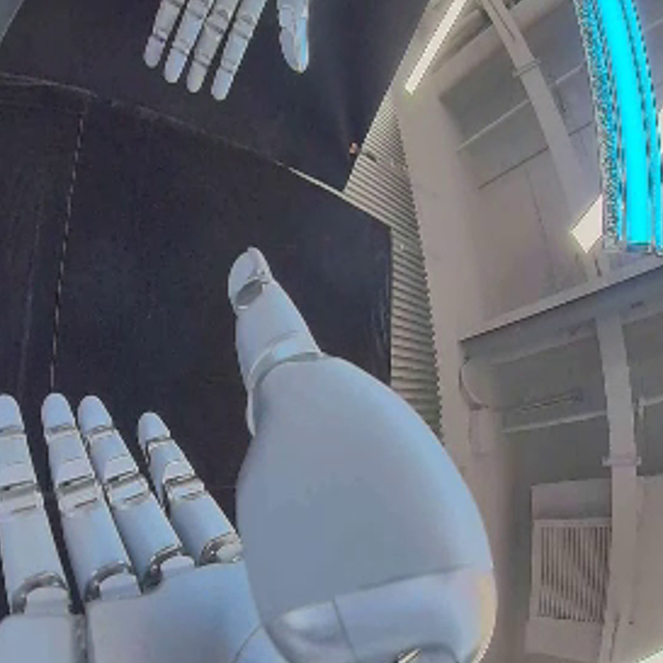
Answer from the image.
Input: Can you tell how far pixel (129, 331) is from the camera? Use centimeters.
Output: approx. 66.9 centimeters
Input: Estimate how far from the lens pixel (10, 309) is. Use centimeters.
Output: approx. 47.5 centimeters
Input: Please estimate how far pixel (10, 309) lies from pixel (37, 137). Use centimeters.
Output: approx. 34.0 centimeters
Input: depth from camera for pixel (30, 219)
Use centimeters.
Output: approx. 50.7 centimeters
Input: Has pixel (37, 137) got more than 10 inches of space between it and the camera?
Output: yes
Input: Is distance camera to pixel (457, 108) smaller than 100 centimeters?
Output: no
